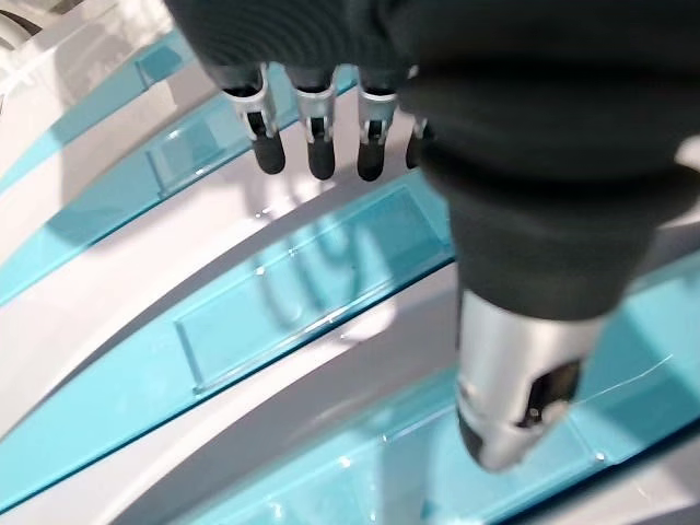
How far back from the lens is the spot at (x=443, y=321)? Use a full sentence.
The spot at (x=443, y=321) sits 15.2cm from the camera.

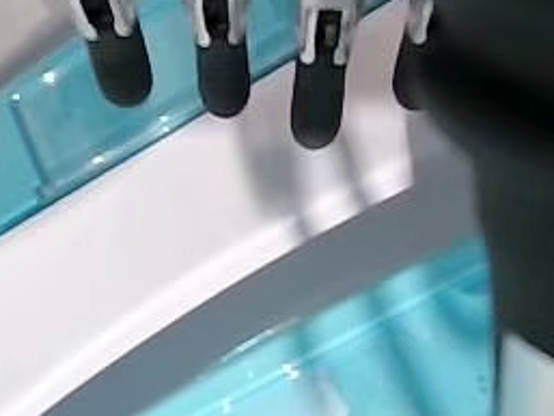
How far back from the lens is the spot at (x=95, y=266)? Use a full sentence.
The spot at (x=95, y=266) sits 20.6cm from the camera.

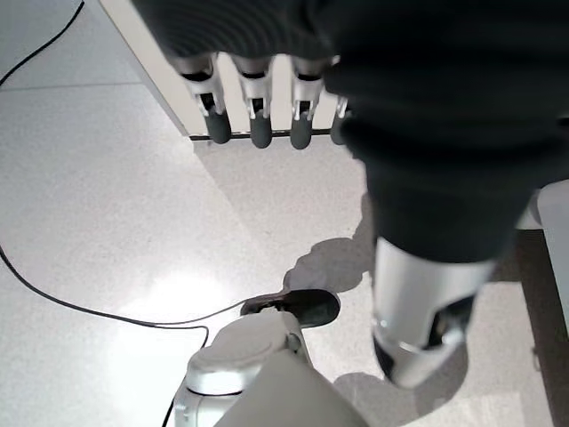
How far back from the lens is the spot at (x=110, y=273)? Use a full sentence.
The spot at (x=110, y=273) sits 57.2cm from the camera.

